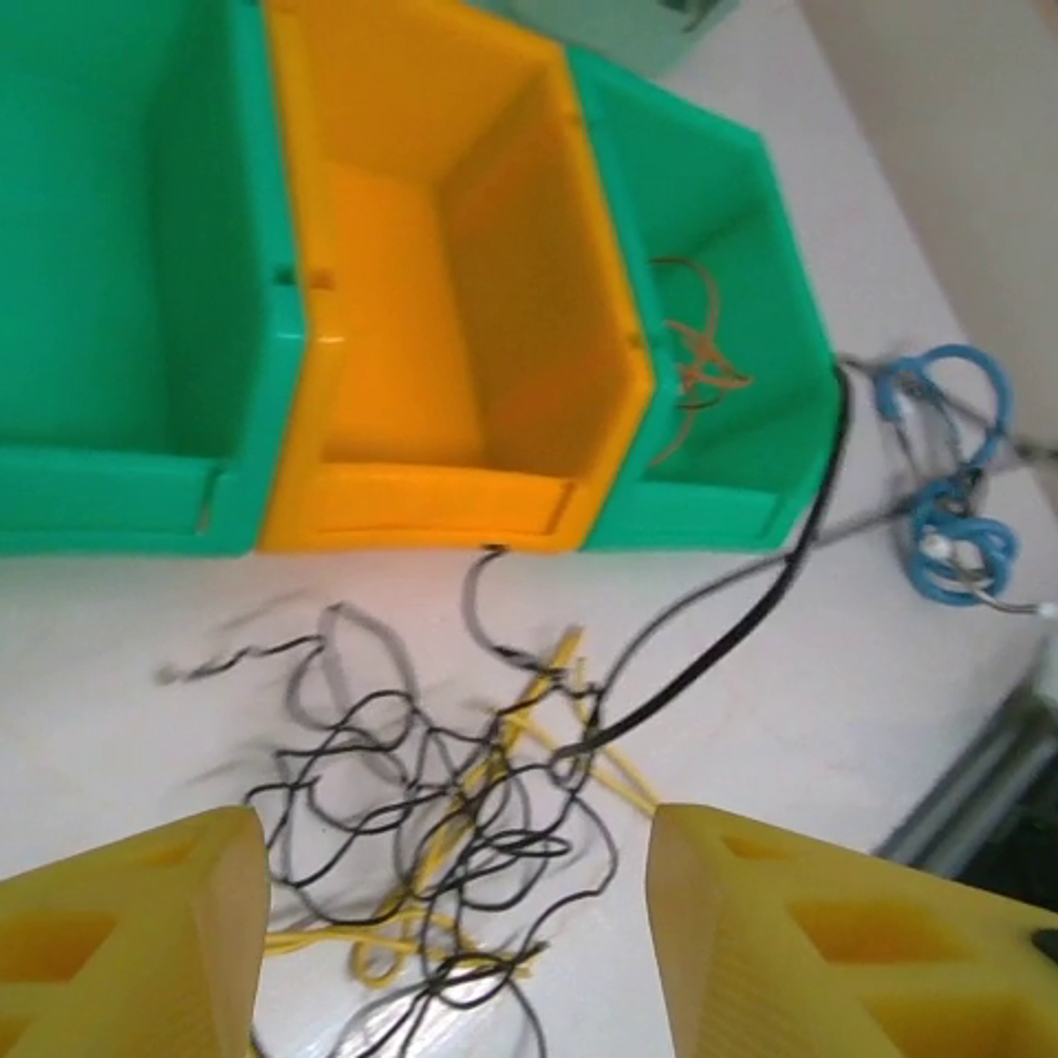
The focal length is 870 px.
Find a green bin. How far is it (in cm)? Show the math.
Pixel: (688, 177)
Edge pixels: (701, 111), (715, 547)
Size in the image = sqrt((715 - 701)^2 + (547 - 111)^2) = 436 px
Actual size ≈ 18.1 cm
Depth = focal length * actual size / size in the image = 870 * 18.1 / 436 = 36.1 cm
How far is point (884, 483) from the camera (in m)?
0.509
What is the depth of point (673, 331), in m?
0.400
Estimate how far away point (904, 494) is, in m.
0.517
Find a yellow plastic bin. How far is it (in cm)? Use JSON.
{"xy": [472, 397], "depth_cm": 33.9}
